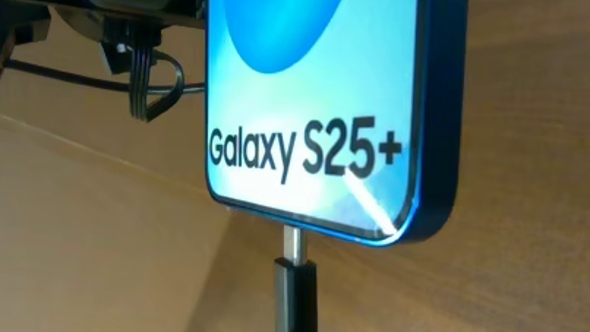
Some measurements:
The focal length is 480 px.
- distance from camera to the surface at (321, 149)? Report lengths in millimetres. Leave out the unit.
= 79
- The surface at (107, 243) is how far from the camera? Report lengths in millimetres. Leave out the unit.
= 785
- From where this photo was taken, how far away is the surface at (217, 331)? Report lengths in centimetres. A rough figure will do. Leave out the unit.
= 77
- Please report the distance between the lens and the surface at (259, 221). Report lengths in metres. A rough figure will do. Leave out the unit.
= 0.78
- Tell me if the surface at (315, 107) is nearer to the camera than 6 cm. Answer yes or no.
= no
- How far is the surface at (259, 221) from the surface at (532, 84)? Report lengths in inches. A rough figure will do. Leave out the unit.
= 18
